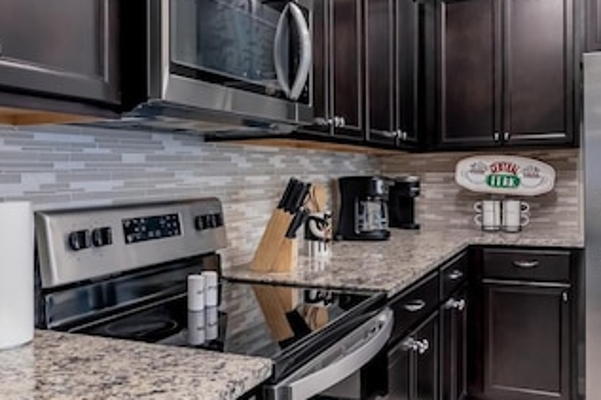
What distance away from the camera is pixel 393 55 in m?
2.98

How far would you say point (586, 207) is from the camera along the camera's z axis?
2817 mm

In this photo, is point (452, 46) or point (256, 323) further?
point (452, 46)

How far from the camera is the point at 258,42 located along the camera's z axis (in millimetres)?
1590

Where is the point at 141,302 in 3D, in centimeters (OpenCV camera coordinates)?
(-43, 27, 169)

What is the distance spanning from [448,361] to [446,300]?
0.88 ft

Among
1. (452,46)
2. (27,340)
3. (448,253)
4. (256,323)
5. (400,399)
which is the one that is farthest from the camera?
(452,46)

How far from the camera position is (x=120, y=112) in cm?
124

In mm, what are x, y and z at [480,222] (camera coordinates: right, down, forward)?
(1031, 123, 3628)

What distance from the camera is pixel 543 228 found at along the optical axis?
3595 mm

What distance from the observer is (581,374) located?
10.5ft

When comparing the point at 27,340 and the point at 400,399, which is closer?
the point at 27,340

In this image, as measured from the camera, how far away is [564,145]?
11.0 feet

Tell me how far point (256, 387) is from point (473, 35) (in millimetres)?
2823

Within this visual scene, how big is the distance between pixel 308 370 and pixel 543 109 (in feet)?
8.44

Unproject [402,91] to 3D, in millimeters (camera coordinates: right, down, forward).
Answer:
(518, -554, 3142)

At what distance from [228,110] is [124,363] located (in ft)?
1.96

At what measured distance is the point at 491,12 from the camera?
11.2ft

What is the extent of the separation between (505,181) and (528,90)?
1.74ft

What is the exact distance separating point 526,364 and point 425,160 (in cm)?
131

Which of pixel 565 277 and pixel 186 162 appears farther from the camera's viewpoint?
pixel 565 277

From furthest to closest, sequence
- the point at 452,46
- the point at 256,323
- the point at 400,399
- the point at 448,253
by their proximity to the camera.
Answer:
the point at 452,46 → the point at 448,253 → the point at 400,399 → the point at 256,323

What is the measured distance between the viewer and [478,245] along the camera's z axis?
3174 millimetres
